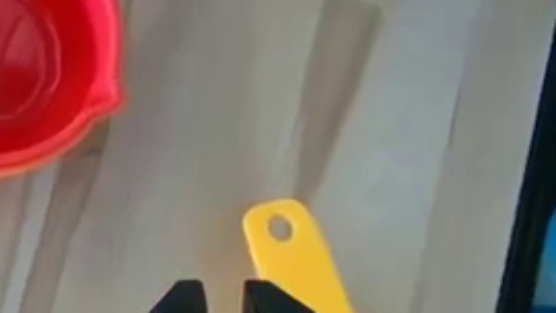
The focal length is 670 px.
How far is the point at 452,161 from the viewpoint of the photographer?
0.34 m

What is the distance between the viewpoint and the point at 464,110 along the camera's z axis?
13.56 inches

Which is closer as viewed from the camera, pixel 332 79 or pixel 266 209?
pixel 266 209

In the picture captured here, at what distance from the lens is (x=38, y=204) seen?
0.802 feet

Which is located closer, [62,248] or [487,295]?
[62,248]

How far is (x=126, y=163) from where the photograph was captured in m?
0.26

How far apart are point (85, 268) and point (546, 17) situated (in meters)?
0.27

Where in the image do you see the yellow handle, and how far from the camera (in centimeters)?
(299, 262), 26.0 centimeters

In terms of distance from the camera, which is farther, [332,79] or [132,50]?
[332,79]

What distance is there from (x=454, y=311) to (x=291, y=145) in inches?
4.67

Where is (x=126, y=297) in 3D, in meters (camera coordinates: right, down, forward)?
(-0.061, 0.057, 0.259)

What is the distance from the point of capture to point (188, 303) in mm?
93

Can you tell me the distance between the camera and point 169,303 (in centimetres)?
9.3

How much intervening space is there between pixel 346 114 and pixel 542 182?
12.1 centimetres

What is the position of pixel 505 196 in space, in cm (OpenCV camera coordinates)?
(11.1, 2.1, 35.4)

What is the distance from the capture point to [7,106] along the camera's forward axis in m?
0.23

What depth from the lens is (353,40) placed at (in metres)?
0.32

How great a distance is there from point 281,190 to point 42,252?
10.6 centimetres
